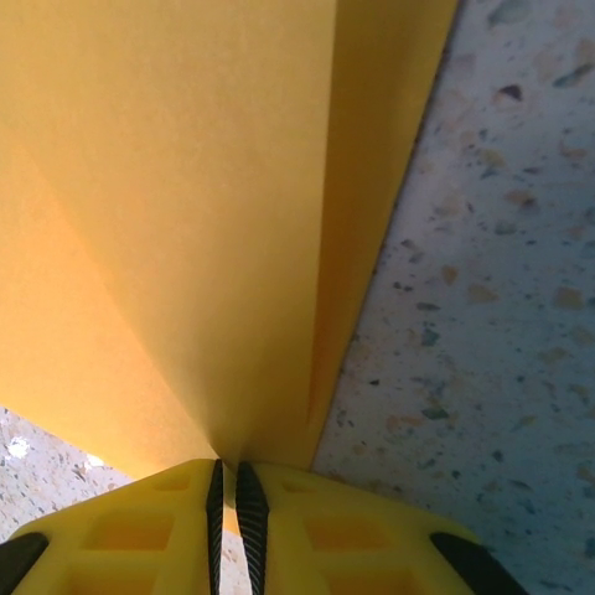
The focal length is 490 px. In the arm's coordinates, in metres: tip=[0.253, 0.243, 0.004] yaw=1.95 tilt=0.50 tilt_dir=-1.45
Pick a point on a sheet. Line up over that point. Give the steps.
Sheet: at (154, 223)
Where the gripper would land: (237, 482)
Offset right in the picture ~ -0.014 m
Offset up in the picture ~ 0.049 m
Picture right, in the arm's axes = (cos(yaw), sin(yaw)) = (cos(1.95), sin(1.95)) = (-0.370, 0.929)
Picture up, in the arm's axes = (-sin(yaw), cos(yaw)) = (-0.929, -0.370)
Move = offset right * picture right + offset up * picture up = -0.014 * (-0.370, 0.929) + 0.049 * (-0.929, -0.370) = (-0.040, -0.031) m
New position = tip + move = (0.253, 0.243) + (-0.040, -0.031) = (0.213, 0.212) m
Length of the move = sqrt((-0.040)**2 + (-0.031)**2) = 0.051 m
Lined up before the move (within 0.02 m)? 0.051 >= 0.02, so no
